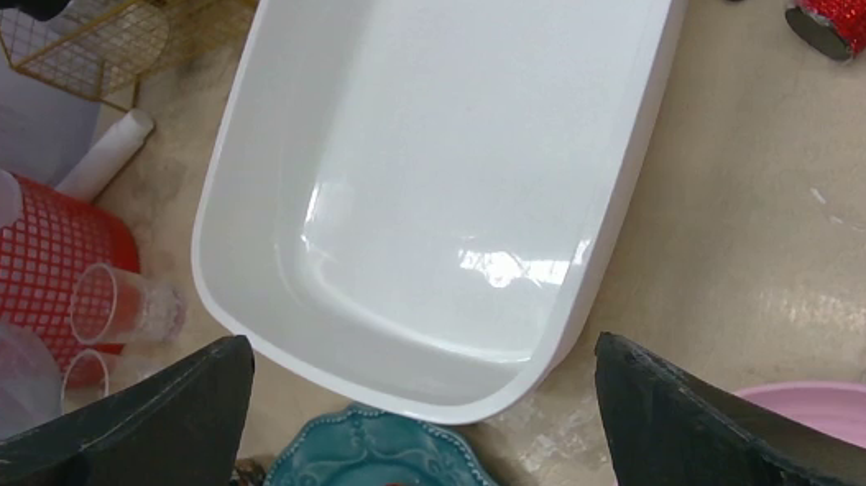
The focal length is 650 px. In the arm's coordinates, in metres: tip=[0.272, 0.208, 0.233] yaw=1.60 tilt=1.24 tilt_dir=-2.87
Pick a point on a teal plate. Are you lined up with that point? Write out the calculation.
Teal plate: at (349, 452)
Spot straight below the gripper: (672, 410)
Error right in the image ≈ -0.197 m
Error up in the image ≈ -0.018 m
Image right, in the arm's axes = (cos(yaw), sin(yaw)) = (cos(1.60), sin(1.60)) = (-0.029, 1.000)
Image up, in the arm's axes = (-sin(yaw), cos(yaw)) = (-1.000, -0.029)
Move = error right × image right + error up × image up = -0.197 × (-0.029, 1.000) + (-0.018) × (-1.000, -0.029) = (0.024, -0.196) m
Goal = tip + move = (0.272, 0.208) + (0.024, -0.196) = (0.296, 0.012) m
Length of the move = √(0.024² + (-0.196)²) = 0.197 m
Lined up (within 0.02 m)? 0.197 ≥ 0.02, so no
